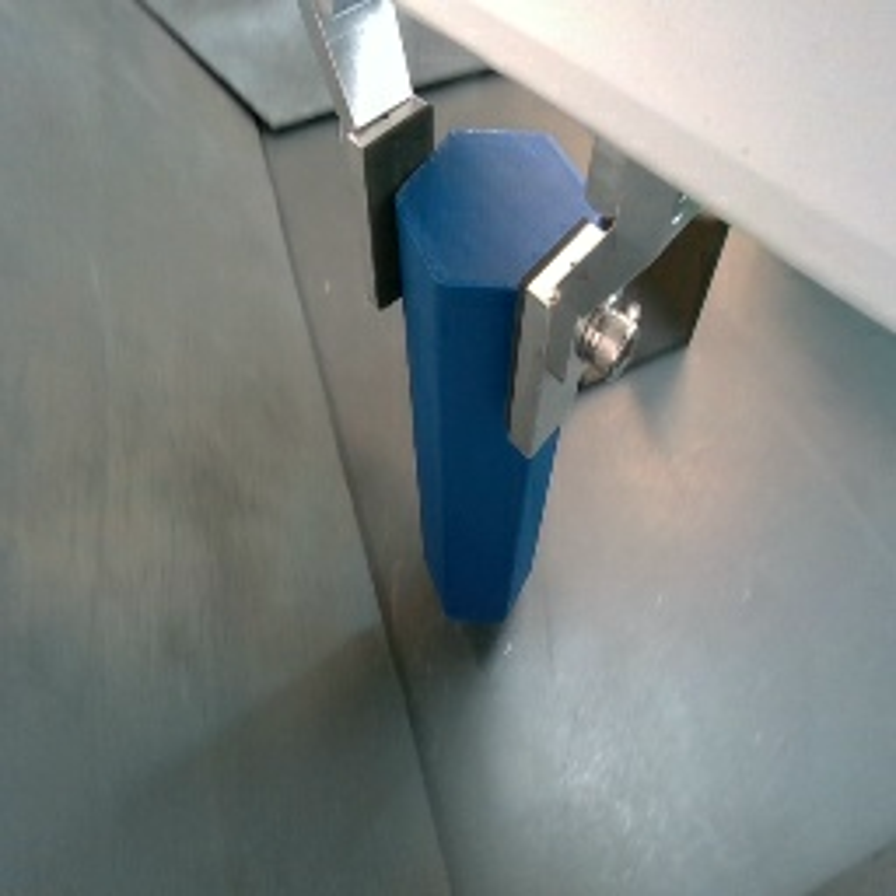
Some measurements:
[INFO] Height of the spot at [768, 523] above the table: 0.0 inches
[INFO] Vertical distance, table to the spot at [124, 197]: 3.3 inches
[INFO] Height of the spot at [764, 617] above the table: 0.0 inches
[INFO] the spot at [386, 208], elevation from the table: 6.7 inches
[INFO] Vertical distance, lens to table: 10.0 inches
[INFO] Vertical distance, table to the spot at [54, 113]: 4.2 inches
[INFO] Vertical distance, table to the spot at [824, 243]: 8.4 inches
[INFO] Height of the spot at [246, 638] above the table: 2.4 inches
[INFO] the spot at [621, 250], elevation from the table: 7.4 inches
